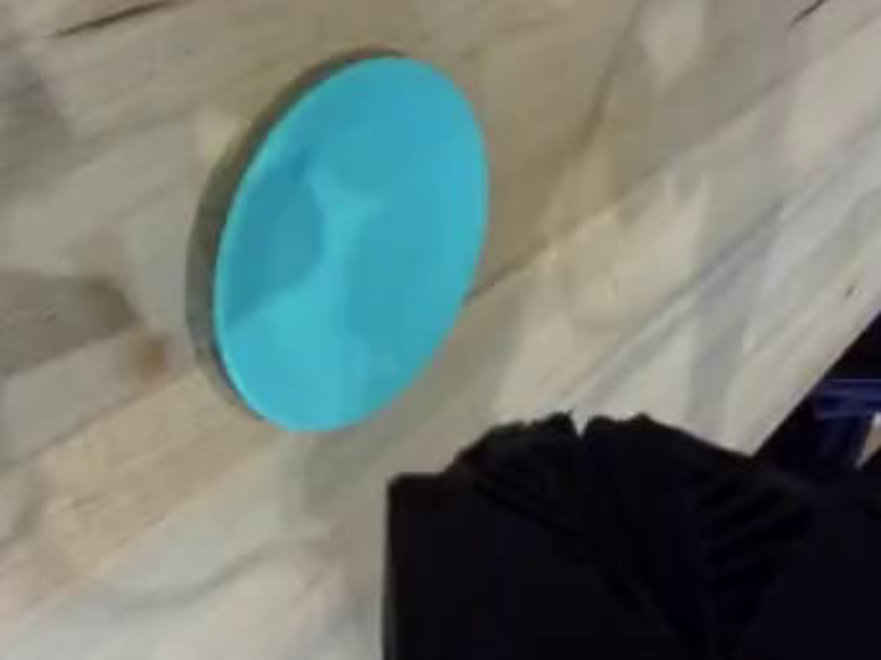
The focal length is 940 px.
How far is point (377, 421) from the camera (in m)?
0.332
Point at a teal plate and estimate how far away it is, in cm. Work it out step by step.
Location: (356, 215)
Edge pixels: (292, 429), (407, 60)
Span in the image = sqrt((407 - 292)**2 + (429 - 60)**2) = 387 px
True span ~ 11.4 cm
Distance = focal length * true span / span in the image = 940 * 11.4 / 387 = 27.7 cm
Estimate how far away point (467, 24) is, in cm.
28.8
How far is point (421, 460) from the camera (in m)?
0.364
